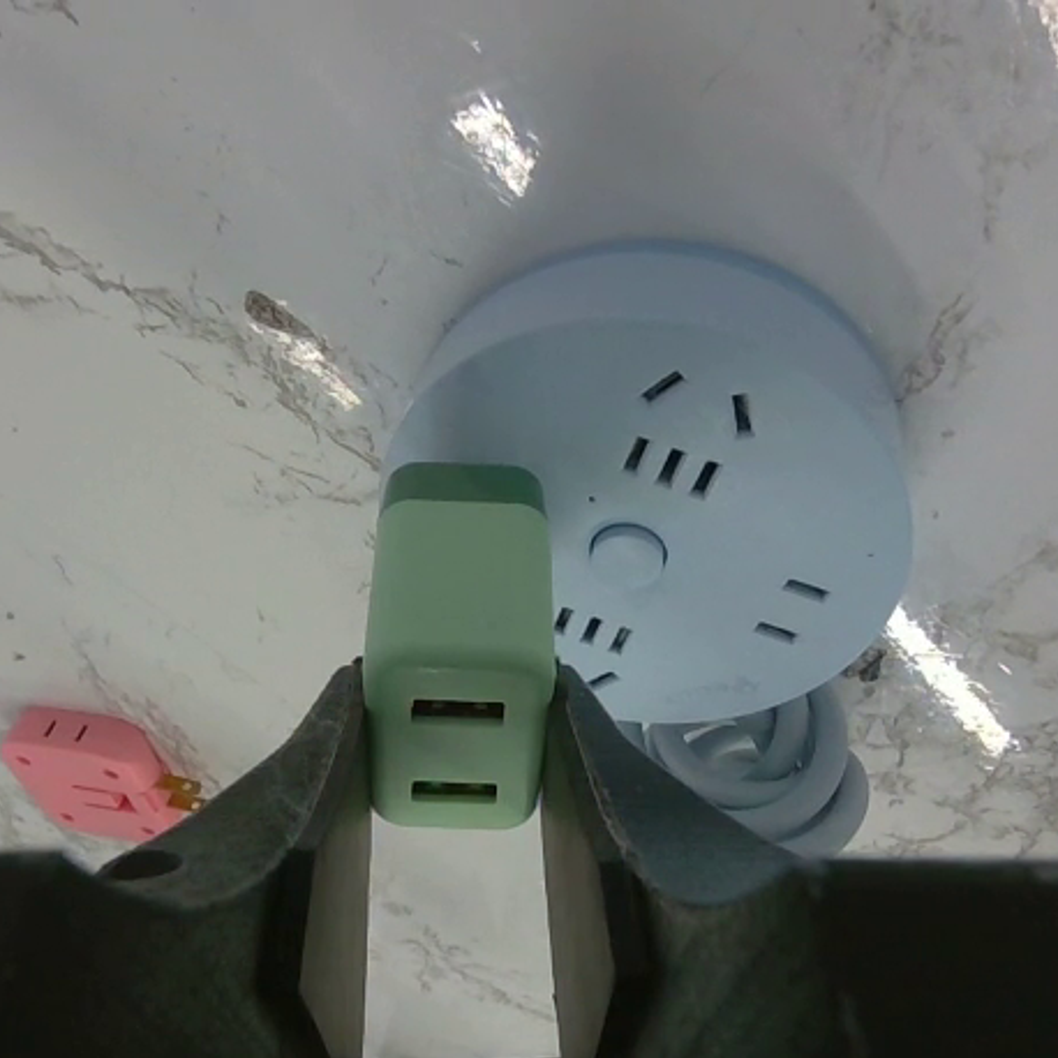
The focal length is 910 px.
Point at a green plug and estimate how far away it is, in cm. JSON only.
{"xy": [460, 636], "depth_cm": 12.4}
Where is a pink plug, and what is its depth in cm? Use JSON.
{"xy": [91, 768], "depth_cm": 32.1}
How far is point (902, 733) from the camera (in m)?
0.239
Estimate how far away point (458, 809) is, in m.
0.135
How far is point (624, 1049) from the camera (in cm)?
6.6
